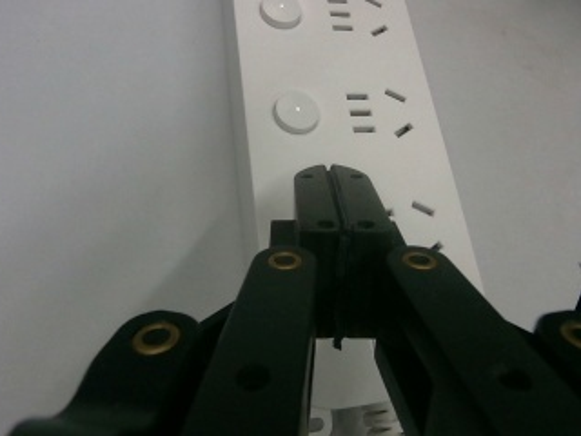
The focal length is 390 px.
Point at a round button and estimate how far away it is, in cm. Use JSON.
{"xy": [295, 109], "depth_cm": 12.6}
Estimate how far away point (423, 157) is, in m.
0.13
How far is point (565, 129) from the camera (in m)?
0.19
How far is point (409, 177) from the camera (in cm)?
12.7
